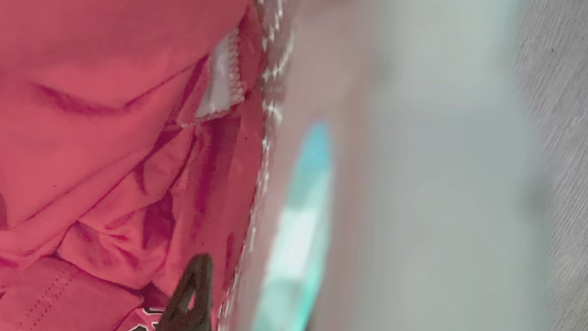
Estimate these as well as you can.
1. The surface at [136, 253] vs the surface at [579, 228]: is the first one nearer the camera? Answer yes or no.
Yes.
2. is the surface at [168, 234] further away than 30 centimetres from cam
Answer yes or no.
No.
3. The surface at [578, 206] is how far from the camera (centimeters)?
44.2
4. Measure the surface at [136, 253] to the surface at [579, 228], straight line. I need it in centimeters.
48.7
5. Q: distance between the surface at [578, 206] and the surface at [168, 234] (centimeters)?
47.0
